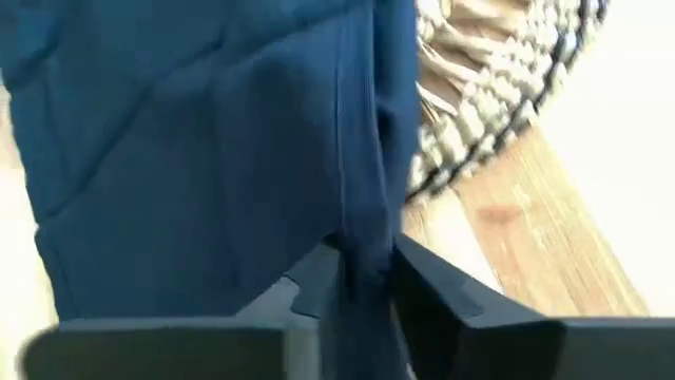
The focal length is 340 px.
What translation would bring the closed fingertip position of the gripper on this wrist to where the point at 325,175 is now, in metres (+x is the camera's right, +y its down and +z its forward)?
(-0.014, -0.024, 0.003)

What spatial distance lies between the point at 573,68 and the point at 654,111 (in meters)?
0.04

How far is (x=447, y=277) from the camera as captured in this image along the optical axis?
0.244 feet

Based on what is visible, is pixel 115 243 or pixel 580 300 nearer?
pixel 580 300

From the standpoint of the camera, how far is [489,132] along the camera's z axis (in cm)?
15.3

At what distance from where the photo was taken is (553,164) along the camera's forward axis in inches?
5.73

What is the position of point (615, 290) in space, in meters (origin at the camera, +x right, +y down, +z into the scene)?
(0.109, 0.038, 0.131)

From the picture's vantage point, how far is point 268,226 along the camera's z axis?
0.458 feet

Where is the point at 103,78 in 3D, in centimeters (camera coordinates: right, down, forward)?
(-13.4, -6.5, 19.8)

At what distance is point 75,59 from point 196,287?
168mm

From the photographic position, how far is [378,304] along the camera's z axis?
98 millimetres

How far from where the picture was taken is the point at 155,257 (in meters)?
0.18

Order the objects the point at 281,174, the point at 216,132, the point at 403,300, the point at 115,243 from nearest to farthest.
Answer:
the point at 403,300
the point at 281,174
the point at 216,132
the point at 115,243

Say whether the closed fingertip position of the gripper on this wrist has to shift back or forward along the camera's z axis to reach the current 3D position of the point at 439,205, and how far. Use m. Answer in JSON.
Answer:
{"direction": "forward", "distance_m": 0.048}

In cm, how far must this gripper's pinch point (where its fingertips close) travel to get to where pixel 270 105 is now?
6.9

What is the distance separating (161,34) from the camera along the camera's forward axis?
18.4 cm

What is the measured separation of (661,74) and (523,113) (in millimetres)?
53

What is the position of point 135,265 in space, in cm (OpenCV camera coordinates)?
(-10.7, 4.0, 18.3)

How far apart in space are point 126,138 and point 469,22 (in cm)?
19.0

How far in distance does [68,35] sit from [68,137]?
0.228 ft

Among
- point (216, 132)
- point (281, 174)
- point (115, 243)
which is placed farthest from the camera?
point (115, 243)

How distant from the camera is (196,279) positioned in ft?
0.55

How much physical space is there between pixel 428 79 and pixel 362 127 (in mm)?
78

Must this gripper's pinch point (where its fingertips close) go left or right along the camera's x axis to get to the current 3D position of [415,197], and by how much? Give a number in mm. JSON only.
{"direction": "right", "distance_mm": 27}

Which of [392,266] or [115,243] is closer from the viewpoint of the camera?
[392,266]

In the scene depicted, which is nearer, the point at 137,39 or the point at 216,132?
the point at 216,132

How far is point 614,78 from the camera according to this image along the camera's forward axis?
144mm
